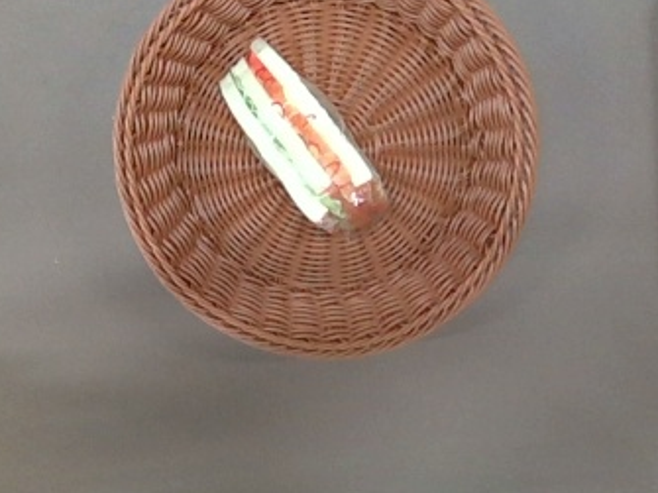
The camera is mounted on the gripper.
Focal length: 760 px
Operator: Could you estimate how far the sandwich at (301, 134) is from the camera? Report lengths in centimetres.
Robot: About 48.1 cm.
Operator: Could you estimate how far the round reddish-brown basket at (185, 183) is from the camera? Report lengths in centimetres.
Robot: About 57.8 cm.
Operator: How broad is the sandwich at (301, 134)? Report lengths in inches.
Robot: Just about 2.1 in.
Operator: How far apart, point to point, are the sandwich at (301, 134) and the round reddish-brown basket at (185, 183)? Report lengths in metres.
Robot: 0.133 m
